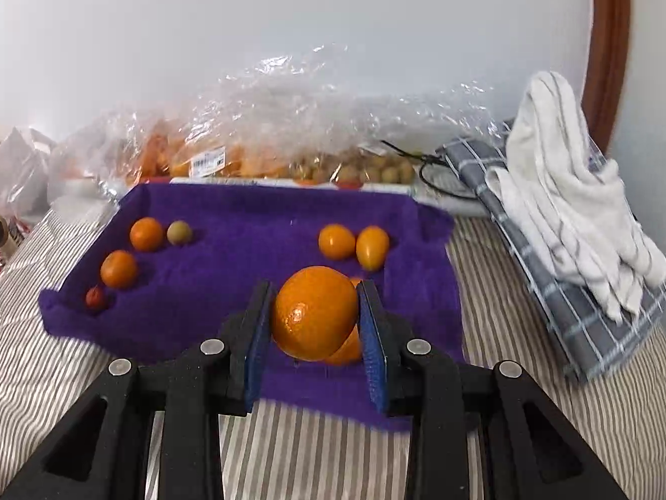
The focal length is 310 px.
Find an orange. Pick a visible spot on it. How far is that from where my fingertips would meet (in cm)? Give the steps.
Where the fingertips would meet: pixel (317, 295), depth ≈ 12.9 cm
Orange: pixel (313, 311), depth ≈ 9.9 cm
Forward = object depth − fingertip depth = 9.9 − 12.9 = -3.0 cm
Right of the fingertips ≈ -0.2 cm
Down from the fingertips ≈ -0.3 cm
Straight-line distance = √(forward² + right² + down²) = √((-3.0)² + (-0.2)² + (-0.3)²) = 3.0 cm
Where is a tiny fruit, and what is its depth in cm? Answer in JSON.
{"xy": [94, 298], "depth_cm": 23.5}
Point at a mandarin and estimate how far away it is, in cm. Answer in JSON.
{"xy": [147, 233], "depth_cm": 29.6}
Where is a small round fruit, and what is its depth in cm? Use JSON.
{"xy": [179, 232], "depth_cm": 30.5}
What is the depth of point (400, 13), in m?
0.355
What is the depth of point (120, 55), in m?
0.406
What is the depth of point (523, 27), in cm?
33.2
